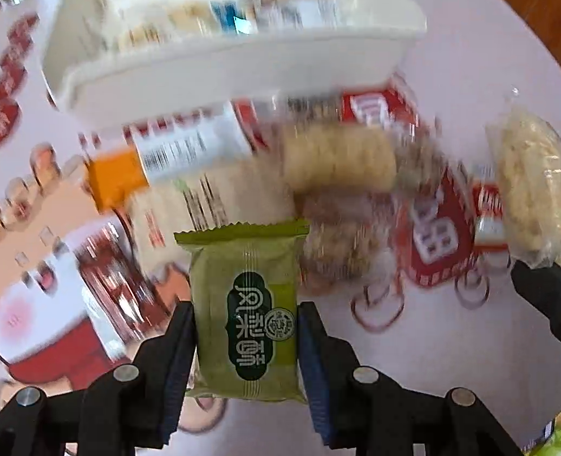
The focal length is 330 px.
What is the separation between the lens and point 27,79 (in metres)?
0.276

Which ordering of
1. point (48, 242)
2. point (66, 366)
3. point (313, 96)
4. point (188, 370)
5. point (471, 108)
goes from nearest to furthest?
point (188, 370), point (66, 366), point (48, 242), point (313, 96), point (471, 108)

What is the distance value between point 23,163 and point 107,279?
163mm

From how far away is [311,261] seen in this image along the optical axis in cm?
22.6

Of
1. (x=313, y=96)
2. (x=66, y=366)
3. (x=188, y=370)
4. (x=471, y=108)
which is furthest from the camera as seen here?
(x=471, y=108)

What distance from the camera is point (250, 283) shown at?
0.112 m

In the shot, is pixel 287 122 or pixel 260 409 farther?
pixel 287 122

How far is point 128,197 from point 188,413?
0.163 metres

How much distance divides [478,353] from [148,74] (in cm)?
33.8

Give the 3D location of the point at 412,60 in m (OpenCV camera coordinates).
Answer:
(0.157, -0.189, 0.327)

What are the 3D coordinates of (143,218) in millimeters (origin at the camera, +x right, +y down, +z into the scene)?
(-97, -7, 224)

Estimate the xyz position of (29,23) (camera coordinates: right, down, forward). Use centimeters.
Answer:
(-35.5, -30.5, 31.2)

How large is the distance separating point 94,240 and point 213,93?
0.495 ft

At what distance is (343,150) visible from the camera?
231mm

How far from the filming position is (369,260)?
210mm

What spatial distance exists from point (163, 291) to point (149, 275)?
0.60 inches

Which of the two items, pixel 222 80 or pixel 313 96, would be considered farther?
pixel 313 96

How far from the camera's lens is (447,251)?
255 mm

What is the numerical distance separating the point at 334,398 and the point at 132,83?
233 mm

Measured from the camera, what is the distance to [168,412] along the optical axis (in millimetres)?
67

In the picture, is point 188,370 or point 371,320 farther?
point 371,320

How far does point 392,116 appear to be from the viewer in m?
0.294

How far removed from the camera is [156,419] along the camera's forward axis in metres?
0.062
